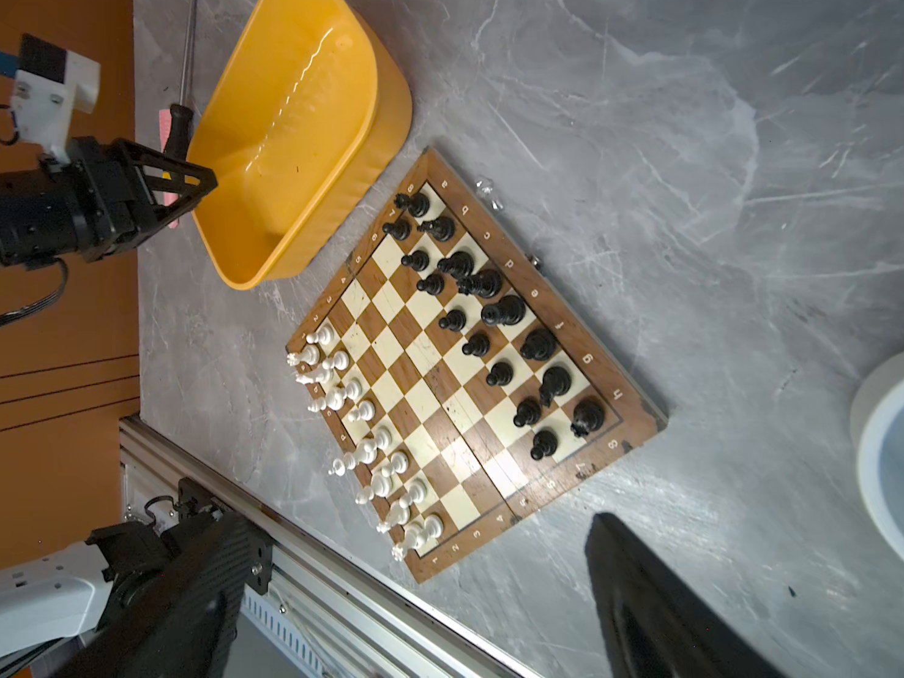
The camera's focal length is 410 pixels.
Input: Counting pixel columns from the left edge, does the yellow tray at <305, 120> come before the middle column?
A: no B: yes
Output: B: yes
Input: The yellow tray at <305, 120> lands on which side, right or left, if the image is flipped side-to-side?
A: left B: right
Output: B: right
